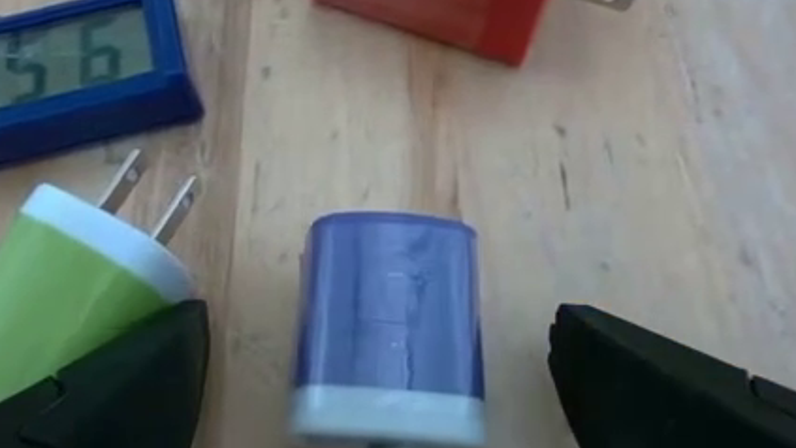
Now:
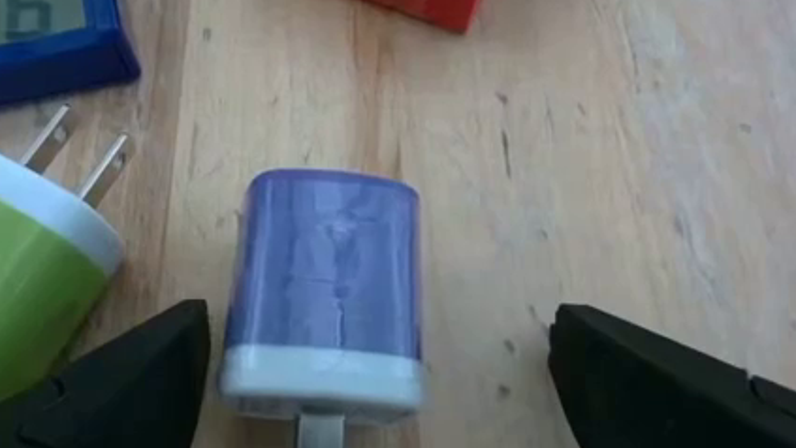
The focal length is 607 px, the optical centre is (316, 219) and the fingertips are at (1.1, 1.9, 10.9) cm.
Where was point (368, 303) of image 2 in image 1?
[430, 344]
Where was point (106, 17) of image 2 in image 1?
[172, 62]
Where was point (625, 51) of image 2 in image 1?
[684, 79]
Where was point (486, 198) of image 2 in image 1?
[545, 232]
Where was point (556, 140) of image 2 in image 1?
[615, 171]
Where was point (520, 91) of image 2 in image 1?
[577, 122]
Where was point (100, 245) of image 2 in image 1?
[172, 282]
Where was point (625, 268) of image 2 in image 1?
[691, 301]
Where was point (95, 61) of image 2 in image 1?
[161, 103]
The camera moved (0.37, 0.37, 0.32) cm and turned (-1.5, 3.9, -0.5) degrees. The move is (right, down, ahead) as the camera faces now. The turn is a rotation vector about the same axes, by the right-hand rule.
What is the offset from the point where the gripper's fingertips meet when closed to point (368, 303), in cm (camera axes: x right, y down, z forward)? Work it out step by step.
In image 1: (430, 344)
Lens distortion: small
Without the rotation = (430, 344) rotated by (1.5, -3.9, 0.5) degrees = (386, 327)
Parallax in y = 327 - 303 = 24 px
Pixels from centre = 327 - 219 = 108 px
Depth = (focal length * move down - pixels from centre * move ahead) / parallax = (607 * 0.37 - 108 * 0.32) / 24 = (224.59 - 34.56) / 24 = 190.03 / 24 = 7.9 cm
Right of the camera = (x - centre x) * depth / focal length = (368 - 316) * 7.9 / 607 = 0.7 cm
Down from the camera = (y - centre y) * depth / focal length = (303 - 219) * 7.9 / 607 = 1.1 cm
From the fingertips = (right, down, depth) - fingertips = (0.7, 1.1, 7.9) - (1.1, 1.9, 10.9) = (-0.4, -0.8, -3.0) cm
Would the fingertips close on that exact spot? maybe
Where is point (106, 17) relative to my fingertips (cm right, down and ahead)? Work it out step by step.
In image 1: (172, 62)
Lens distortion: small
Without the rotation = (172, 62) rotated by (1.5, -3.9, 0.5) degrees = (128, 40)
Parallax in y = 40 - 17 = 23 px
Pixels from centre = 40 - 219 = -179 px
Depth = (focal length * move down - pixels from centre * move ahead) / parallax = (607 * 0.37 - (-179) * 0.32) / 23 = (224.59 - (-57.28)) / 23 = 281.87 / 23 = 12.3 cm
Right of the camera = (x - centre x) * depth / focal length = (106 - 316) * 12.3 / 607 = -4.3 cm
Down from the camera = (y - centre y) * depth / focal length = (17 - 219) * 12.3 / 607 = -4.1 cm
From the fingertips = (right, down, depth) - fingertips = (-4.3, -4.1, 12.3) - (1.1, 1.9, 10.9) = (-5.4, -6.0, 1.4) cm
Would the fingertips close on that exact spot? no
